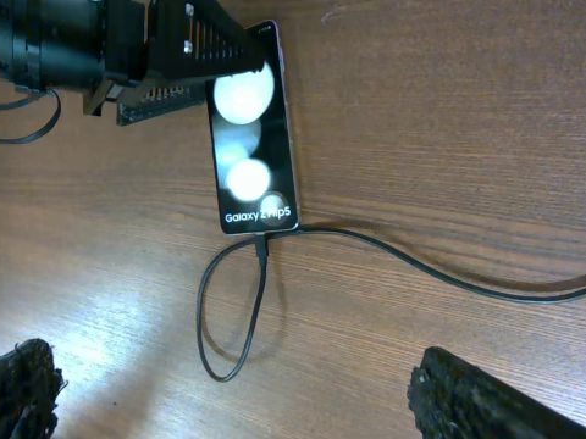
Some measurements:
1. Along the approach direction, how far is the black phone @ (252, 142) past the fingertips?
About 24.7 cm
